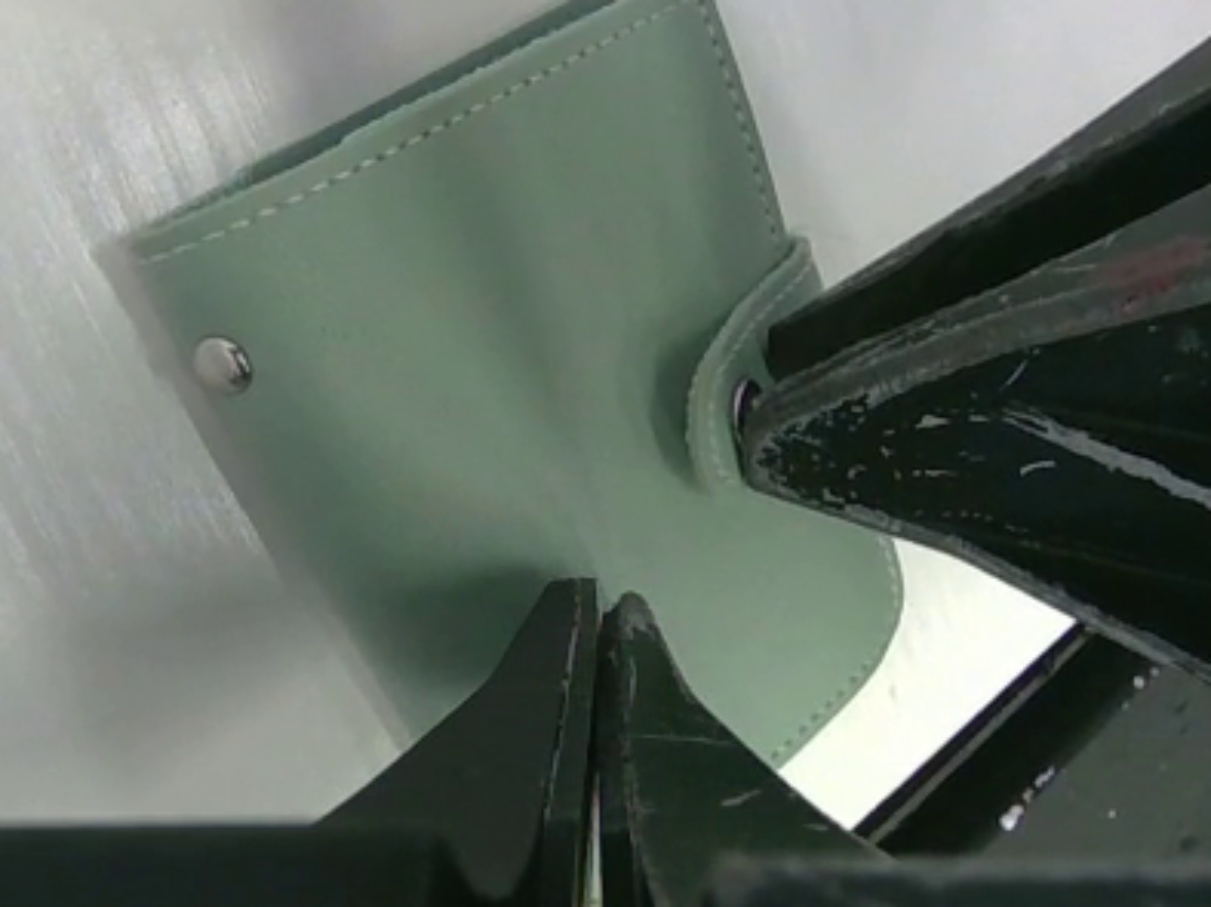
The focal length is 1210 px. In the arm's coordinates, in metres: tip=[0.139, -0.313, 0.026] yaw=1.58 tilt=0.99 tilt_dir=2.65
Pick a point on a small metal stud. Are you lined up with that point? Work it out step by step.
Small metal stud: pixel (222, 367)
Spot straight below the gripper: (522, 606)
Error right in the picture ≈ -0.042 m
Error up in the picture ≈ 0.031 m
Picture right, in the arm's axes = (cos(yaw), sin(yaw)) = (cos(1.58), sin(1.58)) = (-0.009, 1.000)
Picture up, in the arm's axes = (-sin(yaw), cos(yaw)) = (-1.000, -0.009)
Move = error right × picture right + error up × picture up = -0.042 × (-0.009, 1.000) + 0.031 × (-1.000, -0.009) = (-0.031, -0.042) m
Target = tip + move = (0.139, -0.313) + (-0.031, -0.042) = (0.108, -0.355) m
Length of the move = √((-0.031)² + (-0.042)²) = 0.052 m
Lined up (within 0.02 m)? 0.052 ≥ 0.02, so no
